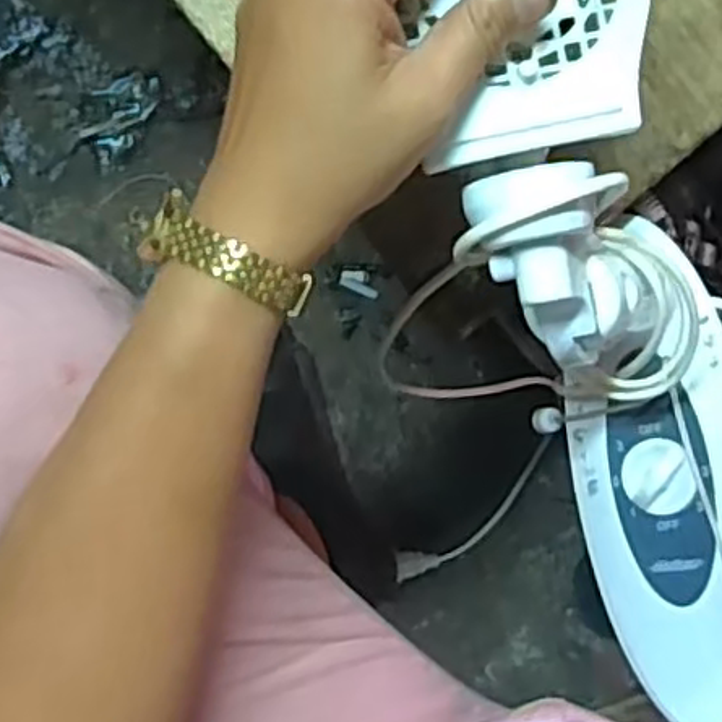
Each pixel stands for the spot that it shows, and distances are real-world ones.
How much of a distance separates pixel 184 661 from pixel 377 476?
1.433 ft

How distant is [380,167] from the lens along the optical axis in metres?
0.302

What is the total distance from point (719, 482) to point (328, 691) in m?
0.202

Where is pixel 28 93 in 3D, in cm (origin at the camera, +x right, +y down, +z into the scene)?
(-25.5, -20.6, 76.4)

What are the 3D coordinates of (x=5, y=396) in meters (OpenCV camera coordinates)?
(-0.119, 0.012, 0.340)

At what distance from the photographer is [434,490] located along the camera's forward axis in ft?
2.522

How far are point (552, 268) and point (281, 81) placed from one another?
0.114 metres

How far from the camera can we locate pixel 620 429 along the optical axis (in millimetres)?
465

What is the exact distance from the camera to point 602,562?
0.476m

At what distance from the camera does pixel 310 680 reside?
44.6 centimetres

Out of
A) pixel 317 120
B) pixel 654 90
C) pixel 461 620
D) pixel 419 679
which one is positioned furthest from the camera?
pixel 461 620

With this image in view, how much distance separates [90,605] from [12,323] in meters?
0.101

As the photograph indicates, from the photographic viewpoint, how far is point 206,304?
0.308m

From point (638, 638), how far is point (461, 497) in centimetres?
30.5

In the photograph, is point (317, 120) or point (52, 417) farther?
point (52, 417)

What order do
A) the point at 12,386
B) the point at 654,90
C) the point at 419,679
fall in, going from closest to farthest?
the point at 12,386 < the point at 654,90 < the point at 419,679

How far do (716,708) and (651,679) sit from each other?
0.102ft

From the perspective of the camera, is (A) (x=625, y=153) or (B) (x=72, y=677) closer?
(B) (x=72, y=677)

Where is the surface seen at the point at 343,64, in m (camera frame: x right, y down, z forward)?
(-0.005, -0.088, 0.288)

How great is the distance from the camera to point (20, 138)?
2.503 ft

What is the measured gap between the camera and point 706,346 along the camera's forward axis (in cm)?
45.2

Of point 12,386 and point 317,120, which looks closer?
point 317,120

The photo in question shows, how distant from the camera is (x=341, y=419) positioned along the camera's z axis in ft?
2.520
